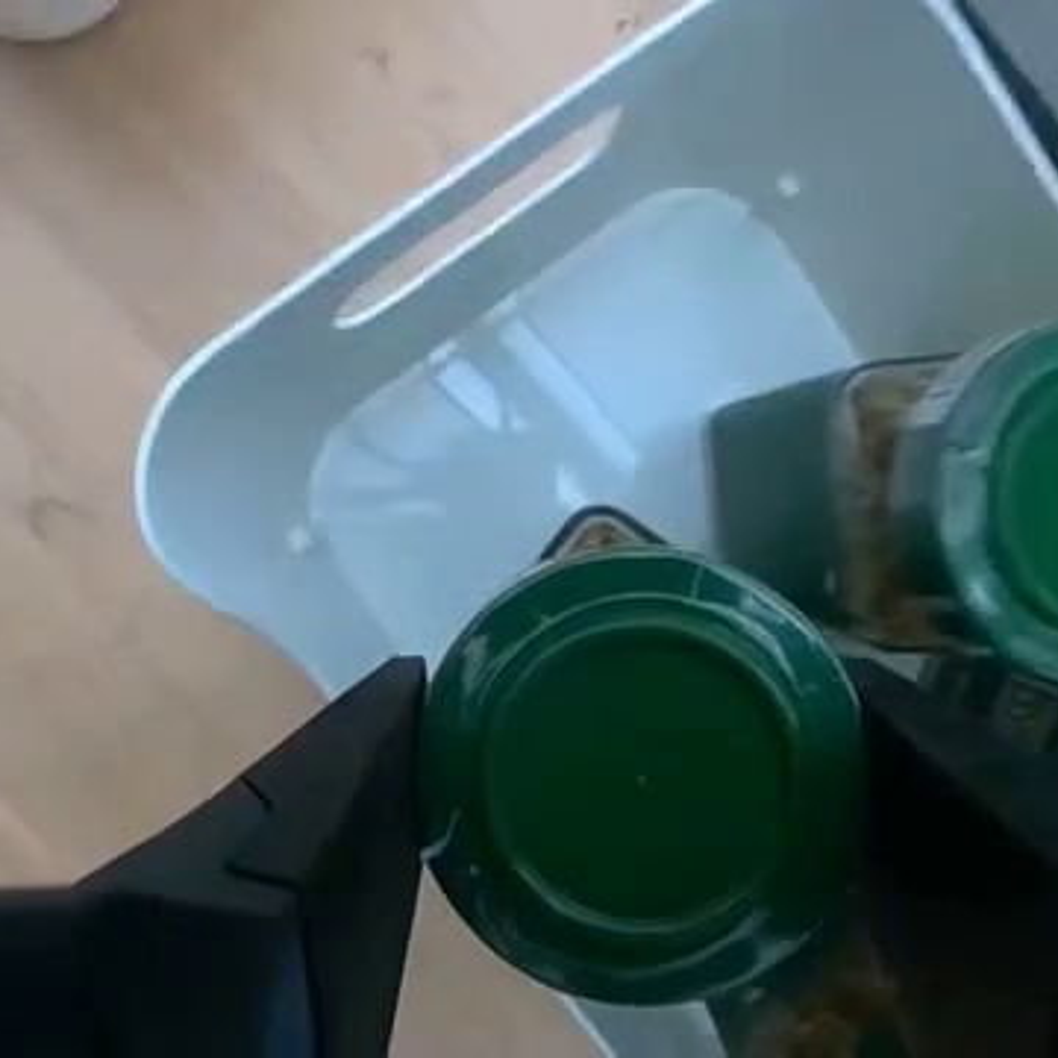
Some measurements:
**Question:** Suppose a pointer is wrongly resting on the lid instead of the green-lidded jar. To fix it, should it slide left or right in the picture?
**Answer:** right

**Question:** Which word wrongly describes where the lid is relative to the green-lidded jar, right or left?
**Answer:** right

